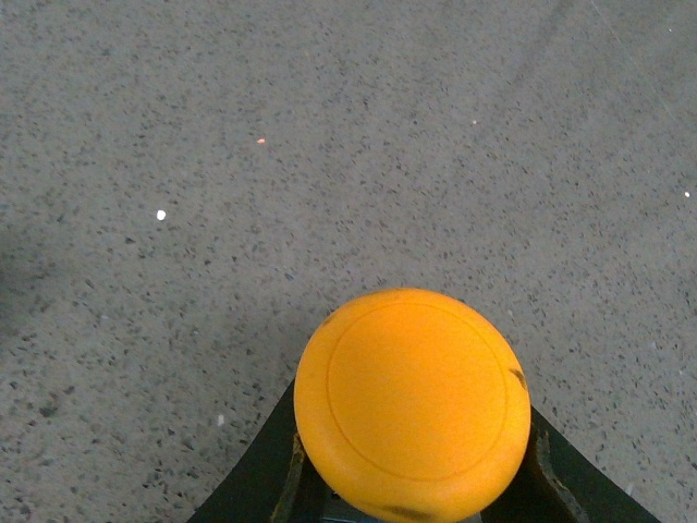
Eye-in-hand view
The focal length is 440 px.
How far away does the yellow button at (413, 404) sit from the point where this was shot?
66 mm.
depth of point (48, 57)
209 mm.
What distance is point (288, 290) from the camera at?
173 mm.
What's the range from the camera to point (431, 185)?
219 mm.
